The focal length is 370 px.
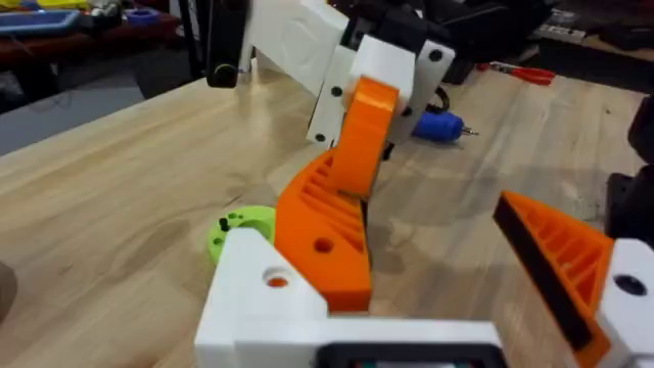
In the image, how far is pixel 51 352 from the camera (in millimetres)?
296

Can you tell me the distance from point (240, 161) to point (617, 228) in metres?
0.468

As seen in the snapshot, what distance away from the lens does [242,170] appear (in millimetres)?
501

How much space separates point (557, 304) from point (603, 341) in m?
0.021

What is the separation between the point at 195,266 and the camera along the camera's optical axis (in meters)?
0.369

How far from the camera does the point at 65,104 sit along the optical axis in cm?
138.2

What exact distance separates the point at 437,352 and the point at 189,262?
335 mm

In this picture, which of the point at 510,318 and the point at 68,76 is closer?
the point at 510,318

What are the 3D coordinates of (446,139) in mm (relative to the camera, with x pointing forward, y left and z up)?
(564, -185, 73)

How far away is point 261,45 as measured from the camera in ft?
0.953

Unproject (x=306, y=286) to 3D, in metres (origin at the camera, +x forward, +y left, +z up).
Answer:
(0.105, 0.005, -0.028)

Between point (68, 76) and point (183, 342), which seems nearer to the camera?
point (183, 342)

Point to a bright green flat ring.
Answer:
[263,216]

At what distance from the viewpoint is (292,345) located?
8.5 centimetres

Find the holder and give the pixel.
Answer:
(239,221)

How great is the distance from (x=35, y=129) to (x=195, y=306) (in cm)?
127.5

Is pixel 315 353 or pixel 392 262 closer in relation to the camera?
pixel 315 353

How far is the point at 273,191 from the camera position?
1.531ft

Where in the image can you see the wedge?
(337,209)

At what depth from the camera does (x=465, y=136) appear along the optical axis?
600mm
